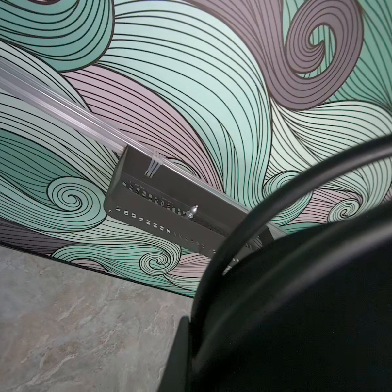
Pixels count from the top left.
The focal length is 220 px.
1. Between the spot at pixel (63, 40) and the spot at pixel (333, 201), which is nearer the lens?
the spot at pixel (63, 40)
2. distance from camera to the black perforated box at (157, 203) (inches)?
about 13.9 in
3. I want the one farther from the camera, the spot at pixel (101, 158) or the spot at pixel (163, 16).
the spot at pixel (101, 158)
